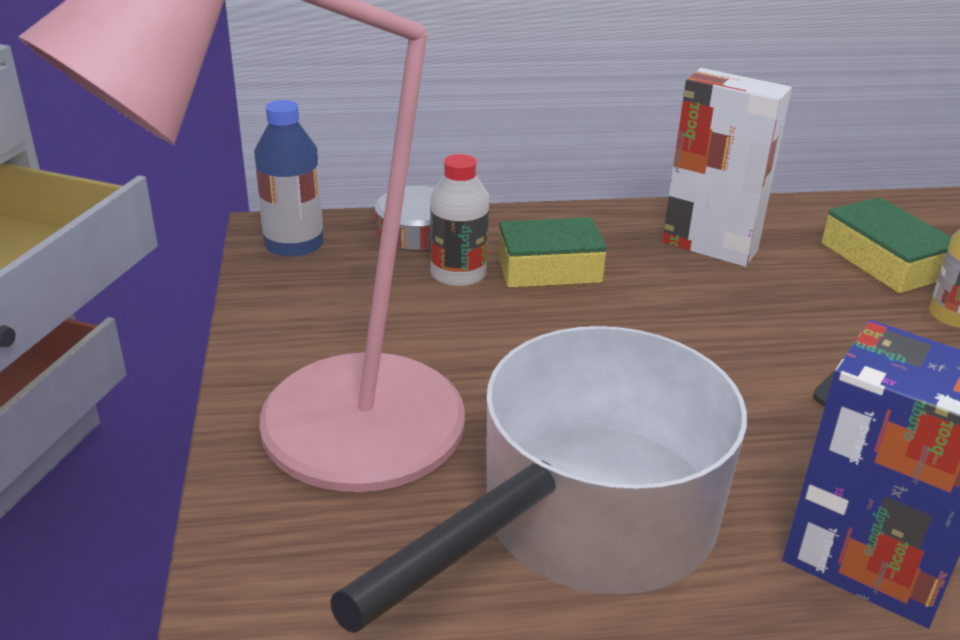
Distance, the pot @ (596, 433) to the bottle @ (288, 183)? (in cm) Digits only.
38.8
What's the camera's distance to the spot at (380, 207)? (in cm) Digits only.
100.6
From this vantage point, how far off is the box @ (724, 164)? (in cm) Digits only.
95.5
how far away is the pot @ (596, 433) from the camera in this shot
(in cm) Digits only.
77.1
